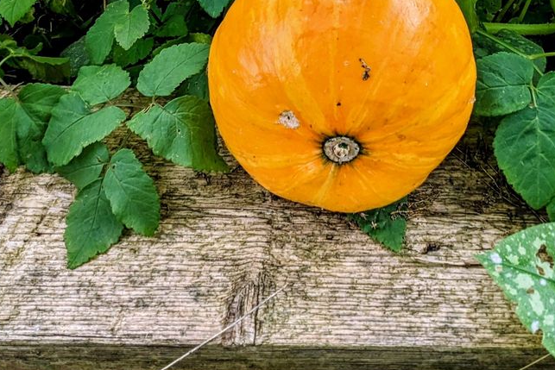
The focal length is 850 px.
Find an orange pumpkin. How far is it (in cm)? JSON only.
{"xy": [342, 77], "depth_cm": 71.3}
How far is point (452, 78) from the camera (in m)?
0.740
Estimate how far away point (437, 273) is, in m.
0.805
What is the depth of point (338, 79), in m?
0.714
